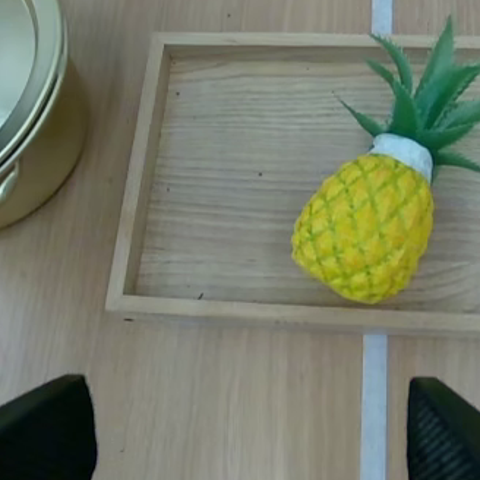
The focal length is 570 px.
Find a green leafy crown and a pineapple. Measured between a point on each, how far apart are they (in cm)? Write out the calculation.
Green leafy crown: pixel (429, 116), depth ~ 25.1 cm
Pineapple: pixel (363, 227), depth ~ 23.4 cm
Offset across the image ~ 5.9 cm
Depth offset = 25.1 - 23.4 = 1.7 cm
Straight-line distance = sqrt(offset across the image**2 + depth offset**2) = sqrt(5.9**2 + 1.7**2) = 6.1 cm
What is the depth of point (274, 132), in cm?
31.4
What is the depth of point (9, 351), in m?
0.299
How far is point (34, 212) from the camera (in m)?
0.321
